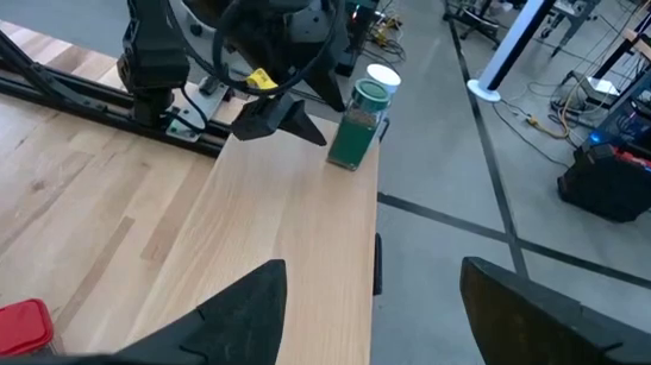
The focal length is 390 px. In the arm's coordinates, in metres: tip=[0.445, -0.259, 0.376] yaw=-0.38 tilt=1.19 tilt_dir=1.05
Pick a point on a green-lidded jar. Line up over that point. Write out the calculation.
Green-lidded jar: at (370, 96)
Spot straight below the gripper: below the picture
Offset right in the picture ≈ 0.066 m
Offset up in the picture ≈ 0.347 m
Picture right, in the arm's axes = (cos(yaw), sin(yaw)) = (cos(-0.38), sin(-0.38)) = (0.929, -0.371)
Picture up, in the arm's axes = (-sin(yaw), cos(yaw)) = (0.371, 0.929)
Move = offset right × picture right + offset up × picture up = 0.066 × (0.929, -0.371) + 0.347 × (0.371, 0.929) = (0.190, 0.298) m
Target = tip + move = (0.445, -0.259) + (0.190, 0.298) = (0.635, 0.039) m
Distance to move = √(0.190² + 0.298²) = 0.353 m
Already lined up (within 0.02 m)? 0.353 ≥ 0.02, so no
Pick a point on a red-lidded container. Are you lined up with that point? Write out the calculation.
Red-lidded container: at (13, 331)
Spot straight below the gripper: below the picture
Offset right in the picture ≈ -0.198 m
Offset up in the picture ≈ 0.100 m
Picture right, in the arm's axes = (cos(yaw), sin(yaw)) = (cos(-0.38), sin(-0.38)) = (0.929, -0.371)
Picture up, in the arm's axes = (-sin(yaw), cos(yaw)) = (0.371, 0.929)
Move = offset right × picture right + offset up × picture up = -0.198 × (0.929, -0.371) + 0.100 × (0.371, 0.929) = (-0.147, 0.166) m
Target = tip + move = (0.445, -0.259) + (-0.147, 0.166) = (0.298, -0.093) m
Distance to move = √((-0.147)² + 0.166²) = 0.222 m
Lined up (within 0.02 m)? 0.222 ≥ 0.02, so no
